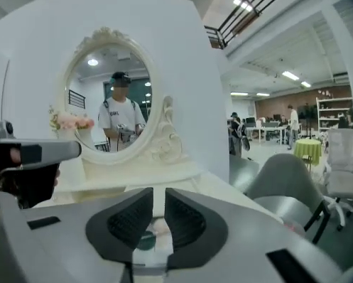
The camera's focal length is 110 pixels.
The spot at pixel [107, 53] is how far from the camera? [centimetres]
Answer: 38.6 centimetres
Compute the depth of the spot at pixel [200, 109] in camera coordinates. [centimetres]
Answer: 54.1 centimetres
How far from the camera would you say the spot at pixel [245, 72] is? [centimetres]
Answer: 276.5 centimetres
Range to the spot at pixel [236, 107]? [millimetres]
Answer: 4316 millimetres
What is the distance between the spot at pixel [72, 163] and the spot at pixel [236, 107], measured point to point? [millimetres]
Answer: 5277 millimetres
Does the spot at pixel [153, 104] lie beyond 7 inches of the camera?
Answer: yep
